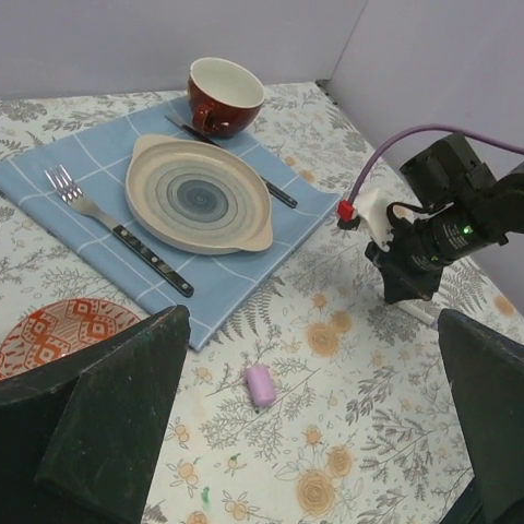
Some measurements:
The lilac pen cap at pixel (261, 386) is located 12 in from the end effector's fingertips.
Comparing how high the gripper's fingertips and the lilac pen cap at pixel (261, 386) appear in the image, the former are higher.
